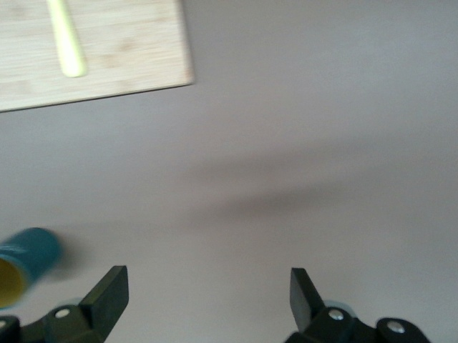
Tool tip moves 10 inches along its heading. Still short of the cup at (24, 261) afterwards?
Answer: No.
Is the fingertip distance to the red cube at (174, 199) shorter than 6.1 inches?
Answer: I can't find the red cube in this picture.
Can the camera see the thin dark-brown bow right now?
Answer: No.
